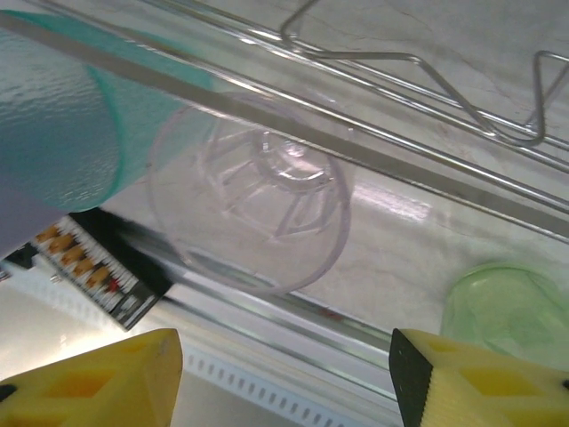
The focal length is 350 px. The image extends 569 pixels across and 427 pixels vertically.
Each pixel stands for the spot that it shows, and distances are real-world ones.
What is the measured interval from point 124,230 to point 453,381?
27.9 cm

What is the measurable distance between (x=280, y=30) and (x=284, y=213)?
0.109m

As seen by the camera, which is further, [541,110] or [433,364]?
[541,110]

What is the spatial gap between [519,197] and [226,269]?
0.198m

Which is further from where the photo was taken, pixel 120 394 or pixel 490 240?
pixel 490 240

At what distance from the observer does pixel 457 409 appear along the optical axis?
0.194 feet

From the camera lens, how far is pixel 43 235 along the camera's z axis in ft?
0.949

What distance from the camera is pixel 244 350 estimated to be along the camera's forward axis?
0.310 m

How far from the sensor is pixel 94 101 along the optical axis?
0.122 m

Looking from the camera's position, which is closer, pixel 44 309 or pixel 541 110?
pixel 541 110

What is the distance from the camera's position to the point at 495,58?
16.1 cm

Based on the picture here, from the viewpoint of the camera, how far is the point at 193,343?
1.075 ft

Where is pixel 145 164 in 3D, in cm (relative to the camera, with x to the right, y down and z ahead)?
(-5.8, -2.2, 15.0)

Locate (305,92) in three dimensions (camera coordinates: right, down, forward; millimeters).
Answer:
(14, -68, 194)

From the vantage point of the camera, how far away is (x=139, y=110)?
13.3cm

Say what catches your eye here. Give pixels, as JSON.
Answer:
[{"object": "clear cup", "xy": [250, 209]}]

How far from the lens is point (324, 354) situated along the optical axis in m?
0.281

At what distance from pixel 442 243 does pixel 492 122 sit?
73mm
